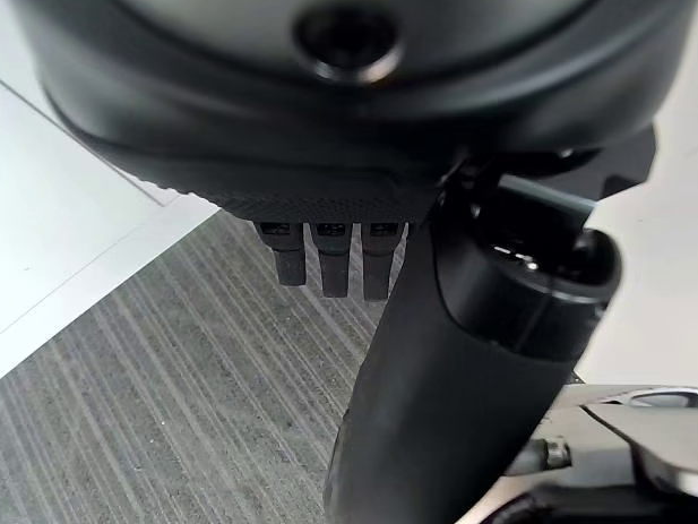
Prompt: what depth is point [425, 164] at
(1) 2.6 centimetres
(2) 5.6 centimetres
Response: (2) 5.6 centimetres

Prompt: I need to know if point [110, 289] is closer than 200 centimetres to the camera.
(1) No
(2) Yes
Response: (2) Yes

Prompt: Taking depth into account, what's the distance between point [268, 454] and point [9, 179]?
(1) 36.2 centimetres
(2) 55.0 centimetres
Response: (2) 55.0 centimetres

